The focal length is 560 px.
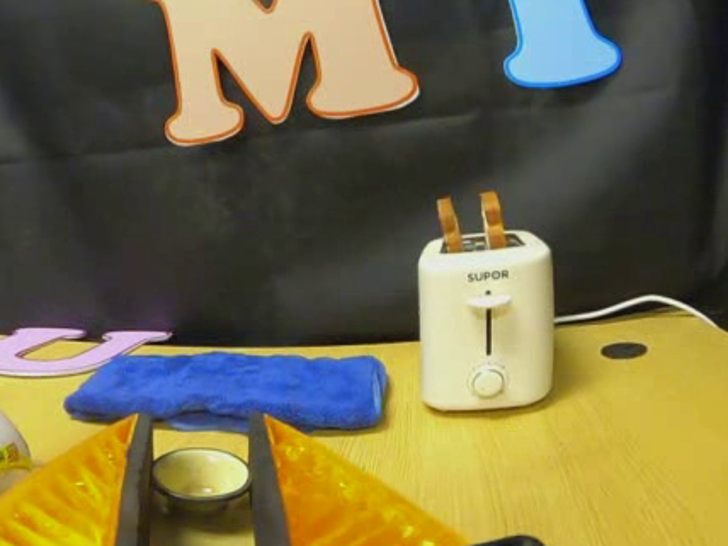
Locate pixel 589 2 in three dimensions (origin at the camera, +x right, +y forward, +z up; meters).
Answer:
(0.337, 0.622, 0.385)

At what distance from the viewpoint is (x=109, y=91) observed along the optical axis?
73.8 centimetres

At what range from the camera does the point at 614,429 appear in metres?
0.416

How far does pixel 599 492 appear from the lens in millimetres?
330

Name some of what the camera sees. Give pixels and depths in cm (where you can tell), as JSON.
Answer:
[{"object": "wooden table", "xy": [647, 478]}, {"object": "white toaster", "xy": [485, 317], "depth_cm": 46.9}, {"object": "folded blue towel", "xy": [230, 390], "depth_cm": 50.9}, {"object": "cream teacup lid", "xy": [198, 538]}]

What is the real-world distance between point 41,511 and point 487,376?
16.54 inches

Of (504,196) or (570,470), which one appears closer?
(570,470)

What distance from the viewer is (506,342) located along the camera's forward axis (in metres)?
0.470

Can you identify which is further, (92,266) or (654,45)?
(92,266)

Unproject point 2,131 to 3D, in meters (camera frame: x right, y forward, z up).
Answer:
(-0.623, 0.766, 0.268)

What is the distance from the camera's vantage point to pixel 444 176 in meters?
0.705

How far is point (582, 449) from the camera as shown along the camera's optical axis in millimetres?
396

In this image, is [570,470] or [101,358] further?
[101,358]

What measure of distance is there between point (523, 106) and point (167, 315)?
63.2 centimetres

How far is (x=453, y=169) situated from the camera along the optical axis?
70.2 centimetres

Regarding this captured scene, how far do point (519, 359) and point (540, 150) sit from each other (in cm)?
33.9

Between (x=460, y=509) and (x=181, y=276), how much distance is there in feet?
1.986

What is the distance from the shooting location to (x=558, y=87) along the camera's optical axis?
25.65 inches
